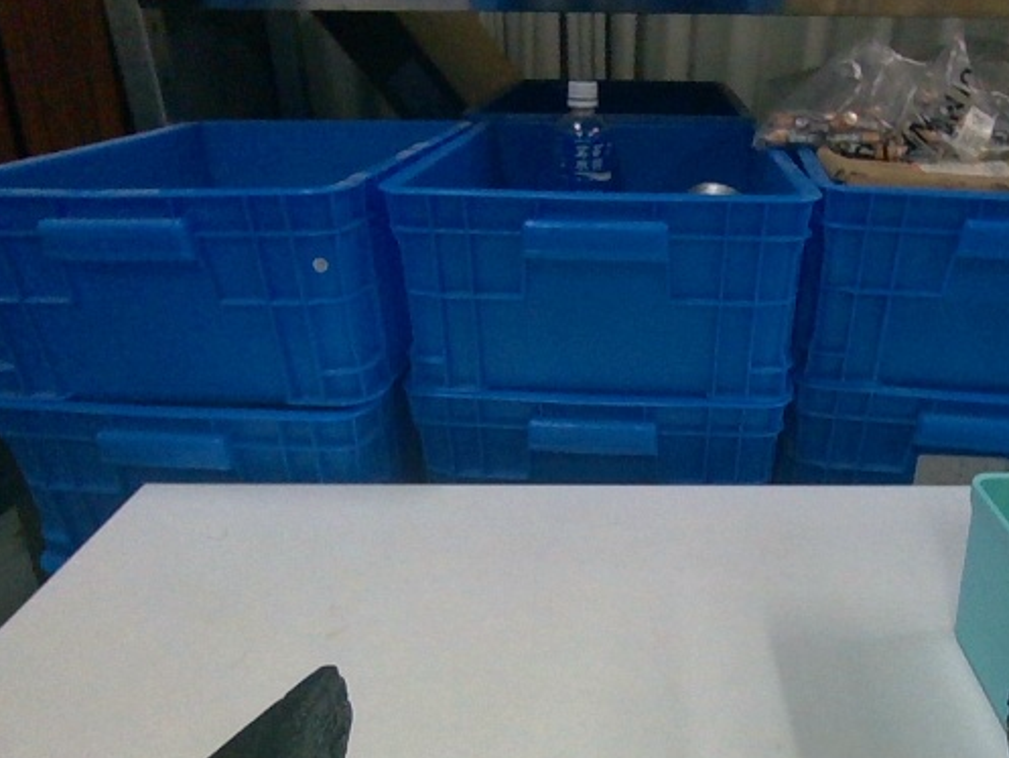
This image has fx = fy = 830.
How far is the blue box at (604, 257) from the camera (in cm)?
61.0
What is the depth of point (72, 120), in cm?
87.0
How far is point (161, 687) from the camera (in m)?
0.447
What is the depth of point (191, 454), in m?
0.627
